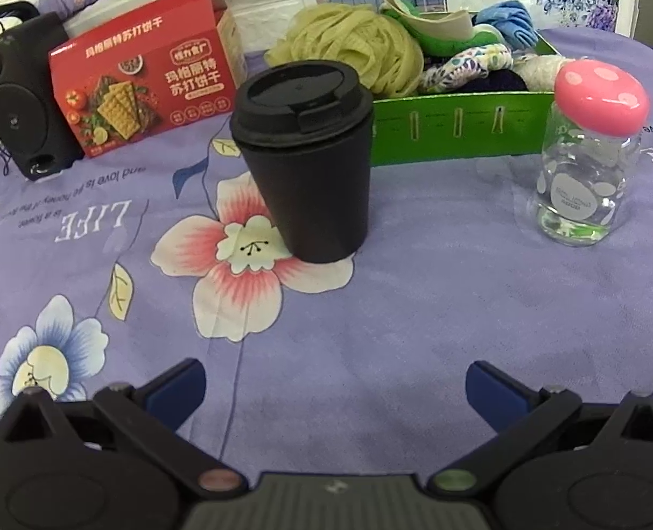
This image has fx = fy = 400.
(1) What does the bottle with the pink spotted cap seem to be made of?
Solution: Clear glass or plastic
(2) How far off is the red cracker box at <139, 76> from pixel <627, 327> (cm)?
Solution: 53.0 centimetres.
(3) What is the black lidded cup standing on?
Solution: The black lidded cup is standing on a purple floral cloth.
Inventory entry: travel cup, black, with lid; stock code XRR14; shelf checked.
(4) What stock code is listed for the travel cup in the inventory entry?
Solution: The stock code listed for the travel cup is XRR14.
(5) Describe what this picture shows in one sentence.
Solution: A robot gripper faces a purple floral cloth holding a black lidded cup, a clear bottle with a pink spotted cap, a red snack box, a black speaker and a green box of rolled fabric items.
